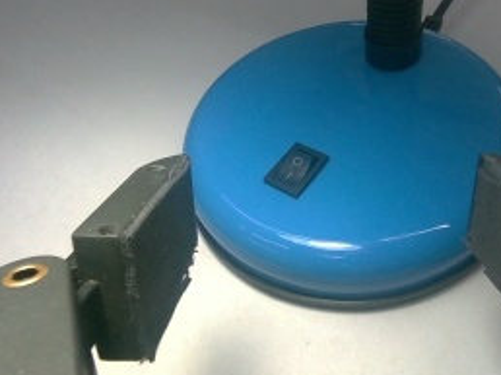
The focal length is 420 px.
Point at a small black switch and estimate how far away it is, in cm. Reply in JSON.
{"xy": [298, 168], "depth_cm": 15.2}
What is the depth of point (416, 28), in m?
0.17
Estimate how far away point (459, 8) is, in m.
0.24
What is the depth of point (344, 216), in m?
0.14
